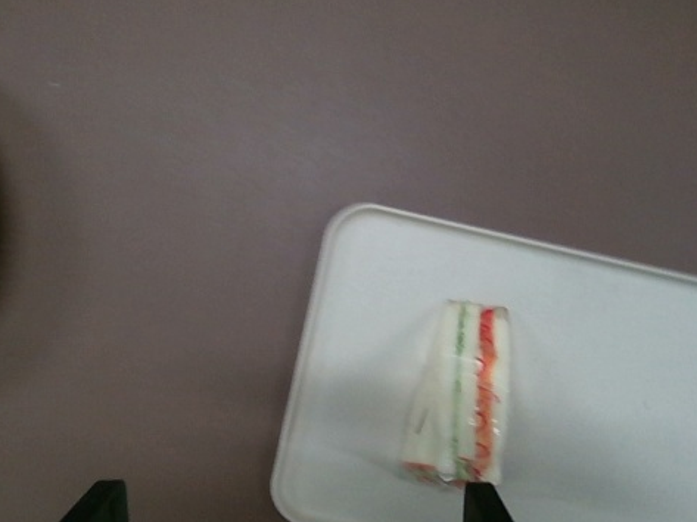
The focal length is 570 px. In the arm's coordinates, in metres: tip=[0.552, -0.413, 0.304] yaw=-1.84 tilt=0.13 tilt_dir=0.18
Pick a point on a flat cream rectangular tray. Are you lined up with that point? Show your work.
Flat cream rectangular tray: pixel (649, 416)
Going straight down, the gripper lands at: (346, 351)
Offset right in the image ≈ 0.238 m
Offset up in the image ≈ -0.053 m
Image right, in the arm's axes = (cos(yaw), sin(yaw)) = (cos(-1.84), sin(-1.84)) = (-0.266, -0.964)
Image up, in the arm's axes = (-sin(yaw), cos(yaw)) = (0.964, -0.266)
Move = offset right × image right + offset up × image up = 0.238 × (-0.266, -0.964) + (-0.053) × (0.964, -0.266) = (-0.114, -0.215) m
New position = tip + move = (0.552, -0.413) + (-0.114, -0.215) = (0.438, -0.628) m
Length of the move = √((-0.114)² + (-0.215)²) = 0.243 m
Lined up (within 0.02 m)? 0.243 ≥ 0.02, so no
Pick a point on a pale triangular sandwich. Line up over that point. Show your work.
Pale triangular sandwich: pixel (460, 409)
Going straight down, the gripper lands at: (346, 351)
Offset right in the image ≈ 0.079 m
Offset up in the image ≈ -0.029 m
Image right, in the arm's axes = (cos(yaw), sin(yaw)) = (cos(-1.84), sin(-1.84)) = (-0.266, -0.964)
Image up, in the arm's axes = (-sin(yaw), cos(yaw)) = (0.964, -0.266)
Move = offset right × image right + offset up × image up = 0.079 × (-0.266, -0.964) + (-0.029) × (0.964, -0.266) = (-0.049, -0.068) m
New position = tip + move = (0.552, -0.413) + (-0.049, -0.068) = (0.503, -0.481) m
Length of the move = √((-0.049)² + (-0.068)²) = 0.084 m
Lined up before moving (within 0.02 m)? 0.084 ≥ 0.02, so no
